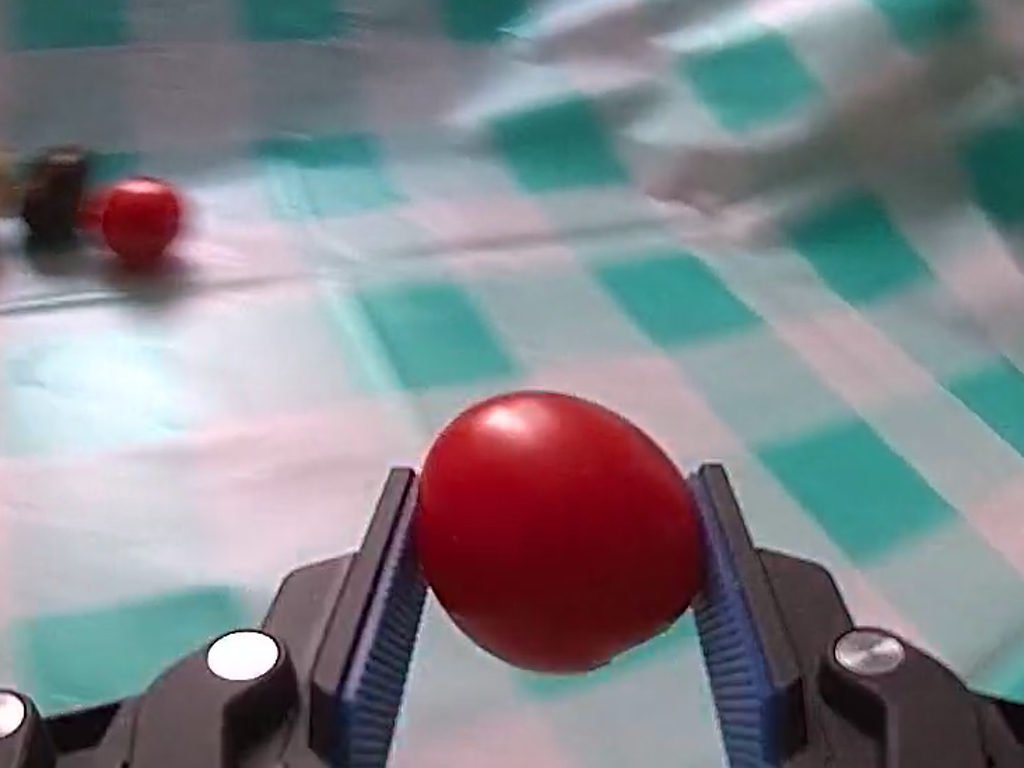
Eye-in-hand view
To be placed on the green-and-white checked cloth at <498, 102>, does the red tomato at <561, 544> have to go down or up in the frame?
up
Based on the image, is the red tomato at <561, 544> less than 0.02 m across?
no
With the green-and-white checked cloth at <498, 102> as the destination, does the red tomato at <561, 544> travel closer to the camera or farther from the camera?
farther
